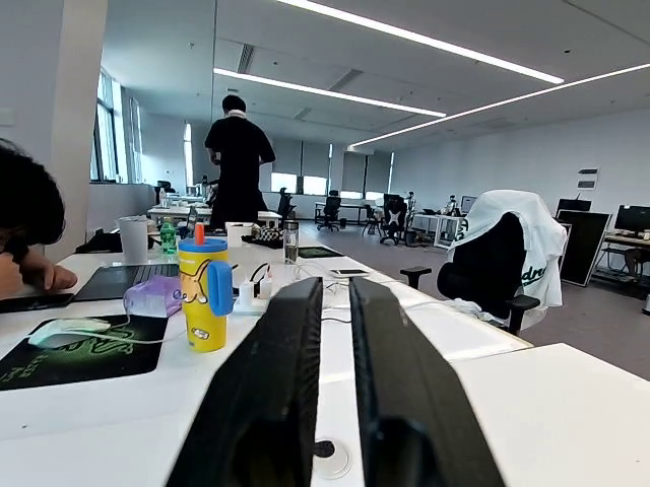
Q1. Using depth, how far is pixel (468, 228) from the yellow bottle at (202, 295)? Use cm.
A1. 159 cm

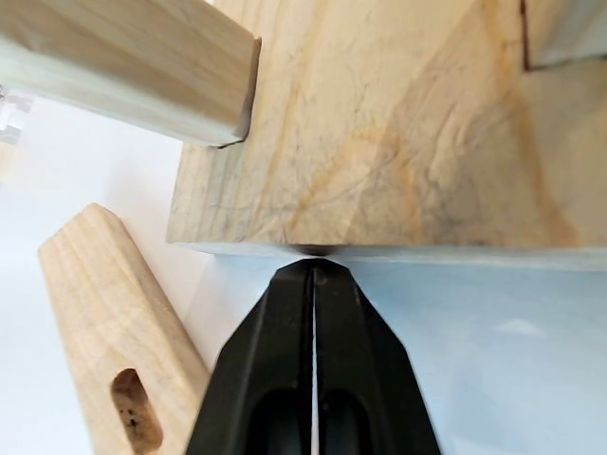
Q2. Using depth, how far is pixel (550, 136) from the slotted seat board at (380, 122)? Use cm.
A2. 3 cm

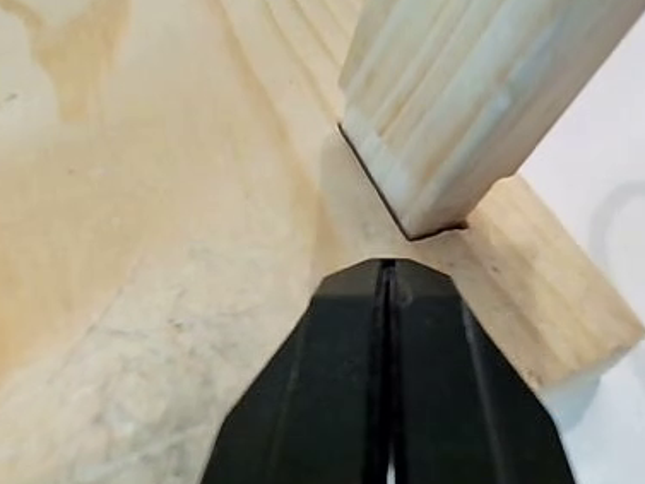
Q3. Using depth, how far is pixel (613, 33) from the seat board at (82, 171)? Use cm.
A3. 11 cm

